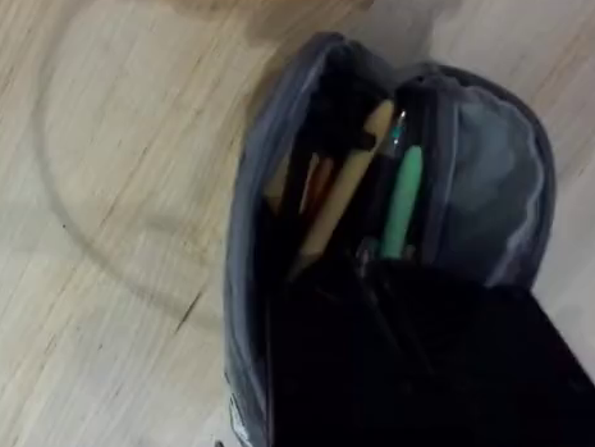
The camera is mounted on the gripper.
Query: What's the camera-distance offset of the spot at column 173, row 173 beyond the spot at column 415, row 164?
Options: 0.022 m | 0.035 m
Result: 0.035 m
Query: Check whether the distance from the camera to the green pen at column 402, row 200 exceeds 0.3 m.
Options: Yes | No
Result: No
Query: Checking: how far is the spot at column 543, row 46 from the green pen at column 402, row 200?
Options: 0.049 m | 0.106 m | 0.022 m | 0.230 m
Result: 0.106 m
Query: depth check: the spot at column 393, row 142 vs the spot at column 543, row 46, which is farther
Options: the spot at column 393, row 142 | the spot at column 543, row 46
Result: the spot at column 543, row 46
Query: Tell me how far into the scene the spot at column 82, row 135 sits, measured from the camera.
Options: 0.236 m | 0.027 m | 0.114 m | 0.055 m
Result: 0.236 m
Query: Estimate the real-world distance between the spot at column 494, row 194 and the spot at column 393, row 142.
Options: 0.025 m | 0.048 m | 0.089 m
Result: 0.048 m
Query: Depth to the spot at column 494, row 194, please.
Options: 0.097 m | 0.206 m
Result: 0.206 m
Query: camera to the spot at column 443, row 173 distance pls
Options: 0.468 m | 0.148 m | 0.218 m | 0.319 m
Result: 0.218 m
